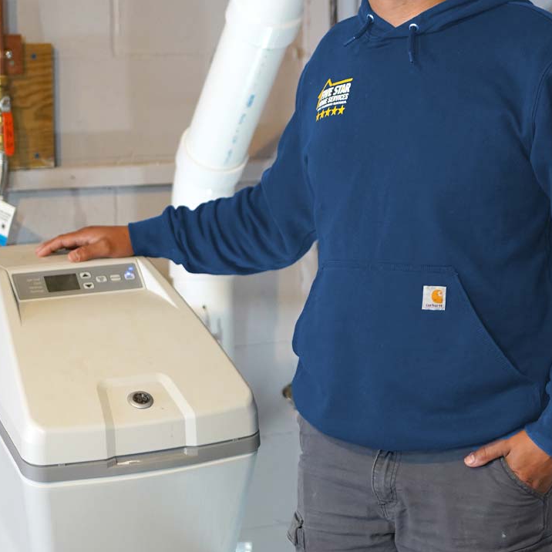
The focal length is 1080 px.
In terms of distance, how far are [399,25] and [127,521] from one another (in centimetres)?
70

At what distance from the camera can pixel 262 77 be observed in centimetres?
183

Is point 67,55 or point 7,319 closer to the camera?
point 7,319

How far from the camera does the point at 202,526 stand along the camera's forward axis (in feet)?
4.46

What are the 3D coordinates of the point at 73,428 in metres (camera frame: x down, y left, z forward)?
(0.17, 0.23, 1.24)

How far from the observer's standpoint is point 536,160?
4.10 feet

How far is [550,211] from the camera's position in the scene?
51.2 inches

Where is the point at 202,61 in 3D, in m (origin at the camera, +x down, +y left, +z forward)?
(-0.43, 0.15, 2.12)

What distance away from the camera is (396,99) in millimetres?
1343

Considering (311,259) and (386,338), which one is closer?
(386,338)

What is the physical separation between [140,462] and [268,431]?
103 centimetres

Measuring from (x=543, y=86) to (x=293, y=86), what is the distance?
40.4 inches

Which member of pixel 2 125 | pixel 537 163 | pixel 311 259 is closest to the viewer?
pixel 537 163

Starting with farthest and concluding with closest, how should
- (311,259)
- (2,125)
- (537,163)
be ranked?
1. (311,259)
2. (2,125)
3. (537,163)

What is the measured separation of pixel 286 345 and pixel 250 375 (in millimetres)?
101

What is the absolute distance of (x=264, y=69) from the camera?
182cm

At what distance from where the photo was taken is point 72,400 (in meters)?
1.28

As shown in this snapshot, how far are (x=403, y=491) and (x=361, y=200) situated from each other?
0.37 meters

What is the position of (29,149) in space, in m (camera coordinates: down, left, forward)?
(-0.23, 0.46, 2.00)

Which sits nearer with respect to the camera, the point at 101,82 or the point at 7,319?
the point at 7,319

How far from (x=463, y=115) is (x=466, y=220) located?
13 cm

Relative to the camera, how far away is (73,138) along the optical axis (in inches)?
80.8

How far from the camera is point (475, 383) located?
130cm
